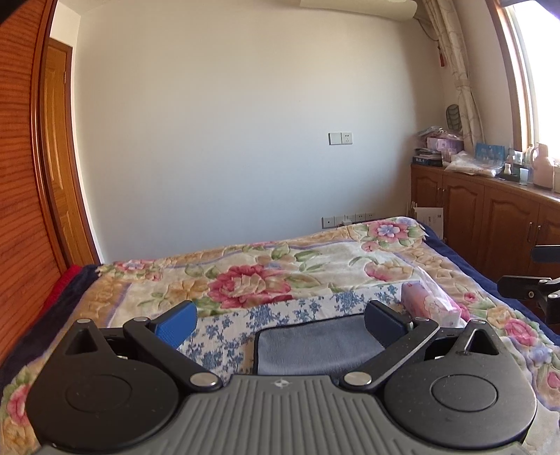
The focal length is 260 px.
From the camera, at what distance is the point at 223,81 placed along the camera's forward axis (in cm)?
142.0

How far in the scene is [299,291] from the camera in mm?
759

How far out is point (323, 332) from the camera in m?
0.532

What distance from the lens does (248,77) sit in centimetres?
143.4

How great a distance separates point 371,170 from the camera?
1.757m

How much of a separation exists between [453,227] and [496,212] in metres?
0.401

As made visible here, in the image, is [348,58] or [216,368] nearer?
[216,368]

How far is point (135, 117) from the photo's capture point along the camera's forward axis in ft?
4.593

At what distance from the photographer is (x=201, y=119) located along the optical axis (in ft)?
4.891

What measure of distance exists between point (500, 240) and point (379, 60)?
1.470 metres

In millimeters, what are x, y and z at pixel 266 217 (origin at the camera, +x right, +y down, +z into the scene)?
(-110, -174, 1785)

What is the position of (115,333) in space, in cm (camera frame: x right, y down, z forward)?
(-6.8, 3.7, 8.5)

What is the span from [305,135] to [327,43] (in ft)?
2.379

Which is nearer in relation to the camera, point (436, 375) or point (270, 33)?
point (436, 375)

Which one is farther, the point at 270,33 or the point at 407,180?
the point at 407,180

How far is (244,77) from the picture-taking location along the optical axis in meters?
1.431

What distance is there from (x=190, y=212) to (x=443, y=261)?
152.5cm

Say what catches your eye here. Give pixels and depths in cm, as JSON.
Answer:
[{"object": "blue flowered cloth", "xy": [276, 311], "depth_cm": 64.0}, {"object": "big flowered blanket", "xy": [252, 276], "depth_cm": 86.4}, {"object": "pink packet", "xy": [430, 304], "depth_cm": 48.4}, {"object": "towel", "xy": [318, 344], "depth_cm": 49.9}]
